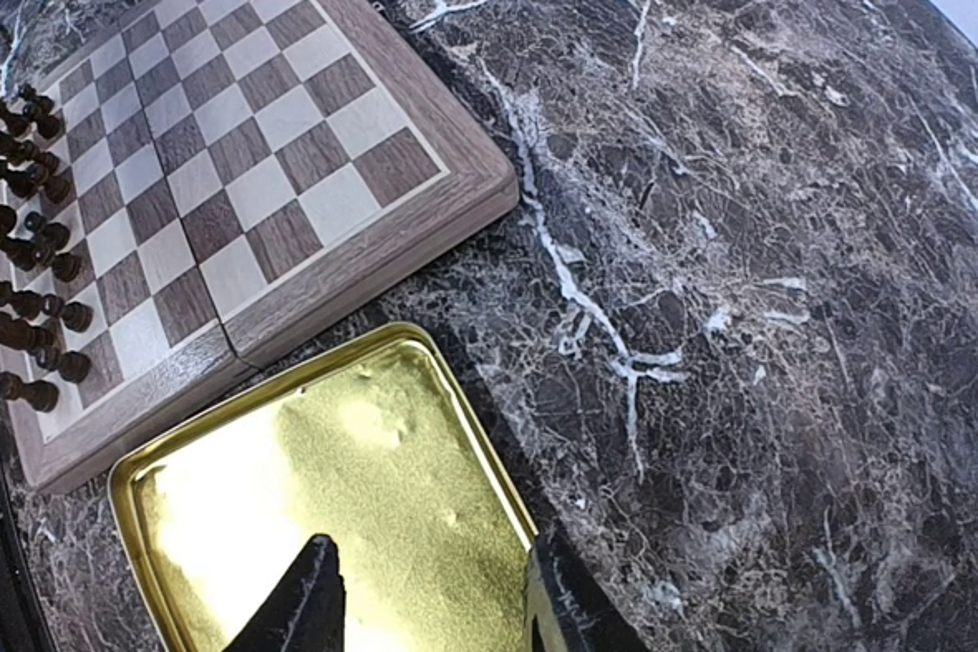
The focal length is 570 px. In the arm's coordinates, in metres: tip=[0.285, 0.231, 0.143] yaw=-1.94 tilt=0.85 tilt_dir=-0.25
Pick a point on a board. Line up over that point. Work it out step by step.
Board: at (269, 161)
Spot straight below the gripper: (480, 526)
Error right in the image ≈ -0.095 m
Error up in the image ≈ 0.164 m
Image right, in the arm's axes = (cos(yaw), sin(yaw)) = (cos(-1.94), sin(-1.94)) = (-0.361, -0.933)
Image up, in the arm's axes = (-sin(yaw), cos(yaw)) = (0.933, -0.361)
Move = error right · image right + error up · image up = -0.095 · (-0.361, -0.933) + 0.164 · (0.933, -0.361) = (0.187, 0.029) m
New position = tip + move = (0.285, 0.231) + (0.187, 0.029) = (0.472, 0.260) m
Distance to move = √(0.187² + 0.029²) = 0.189 m
Lined up before moving (within 0.02 m)? 0.189 ≥ 0.02, so no
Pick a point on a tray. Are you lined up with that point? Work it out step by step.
Tray: at (360, 445)
Spot straight below the gripper: (480, 526)
Error right in the image ≈ -0.051 m
Error up in the image ≈ 0.035 m
Image right, in the arm's axes = (cos(yaw), sin(yaw)) = (cos(-1.94), sin(-1.94)) = (-0.361, -0.933)
Image up, in the arm's axes = (-sin(yaw), cos(yaw)) = (0.933, -0.361)
Move = error right · image right + error up · image up = -0.051 · (-0.361, -0.933) + 0.035 · (0.933, -0.361) = (0.051, 0.035) m
New position = tip + move = (0.285, 0.231) + (0.051, 0.035) = (0.336, 0.266) m
Distance to move = √(0.051² + 0.035²) = 0.062 m
Lined up (within 0.02 m)? 0.062 ≥ 0.02, so no
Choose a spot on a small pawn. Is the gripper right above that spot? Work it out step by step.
Small pawn: at (77, 316)
Spot straight below the gripper: (480, 526)
Error right in the image ≈ -0.194 m
Error up in the image ≈ 0.088 m
Image right, in the arm's axes = (cos(yaw), sin(yaw)) = (cos(-1.94), sin(-1.94)) = (-0.361, -0.933)
Image up, in the arm's axes = (-sin(yaw), cos(yaw)) = (0.933, -0.361)
Move = error right · image right + error up · image up = -0.194 · (-0.361, -0.933) + 0.088 · (0.933, -0.361) = (0.152, 0.149) m
New position = tip + move = (0.285, 0.231) + (0.152, 0.149) = (0.437, 0.380) m
Distance to move = √(0.152² + 0.149²) = 0.213 m
Lined up (within 0.02 m)? 0.213 ≥ 0.02, so no
